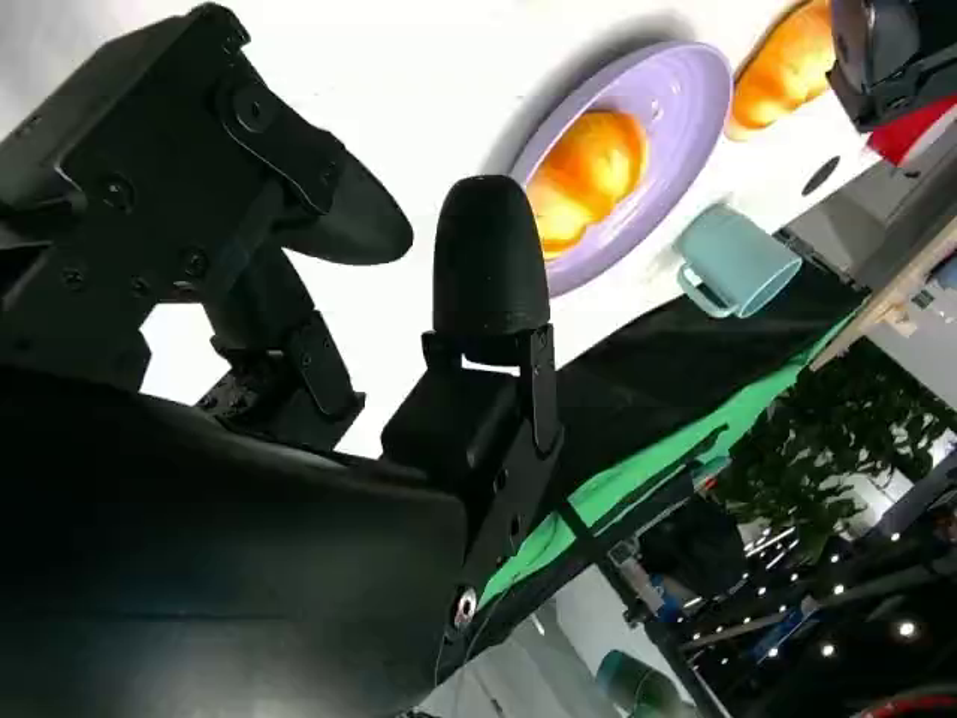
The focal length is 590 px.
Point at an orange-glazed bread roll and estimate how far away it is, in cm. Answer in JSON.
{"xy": [785, 74], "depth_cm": 39.5}
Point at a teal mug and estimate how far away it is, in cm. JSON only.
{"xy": [742, 265], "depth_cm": 54.7}
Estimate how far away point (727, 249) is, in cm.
55.5
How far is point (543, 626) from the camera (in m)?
2.02
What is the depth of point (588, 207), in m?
0.34
